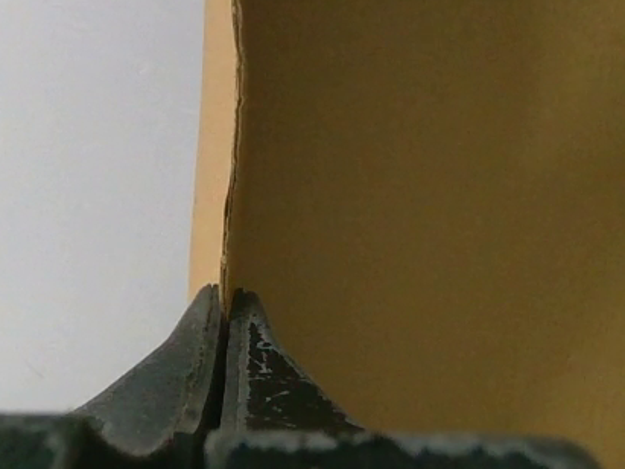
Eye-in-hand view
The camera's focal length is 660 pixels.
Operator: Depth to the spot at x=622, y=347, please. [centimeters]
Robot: 21.8cm
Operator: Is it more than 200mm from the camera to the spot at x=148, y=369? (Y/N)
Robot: N
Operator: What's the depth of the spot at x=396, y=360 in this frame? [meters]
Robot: 0.208m
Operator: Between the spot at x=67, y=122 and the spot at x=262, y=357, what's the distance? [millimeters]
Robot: 448mm
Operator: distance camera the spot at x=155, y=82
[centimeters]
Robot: 50.2cm
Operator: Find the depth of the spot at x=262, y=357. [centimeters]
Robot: 10.0cm
